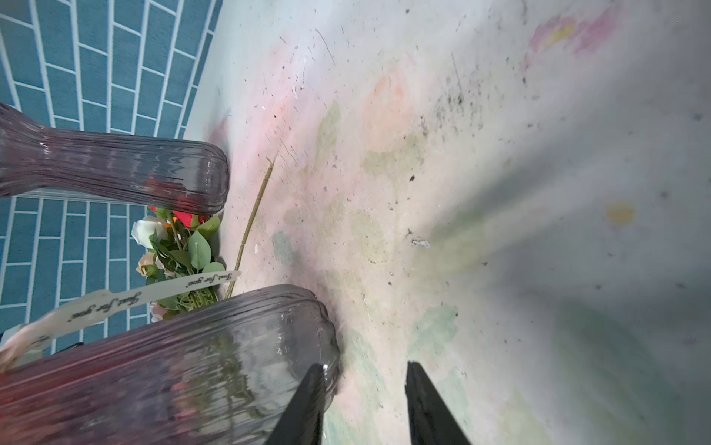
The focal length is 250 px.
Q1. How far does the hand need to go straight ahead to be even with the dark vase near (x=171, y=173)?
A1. about 273 millimeters

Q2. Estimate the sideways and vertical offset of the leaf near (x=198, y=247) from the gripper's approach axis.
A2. left by 242 millimeters and down by 102 millimeters

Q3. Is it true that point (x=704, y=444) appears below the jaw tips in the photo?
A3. yes

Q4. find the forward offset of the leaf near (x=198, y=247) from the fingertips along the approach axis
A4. about 268 millimeters

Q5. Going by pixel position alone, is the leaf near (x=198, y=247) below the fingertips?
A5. no

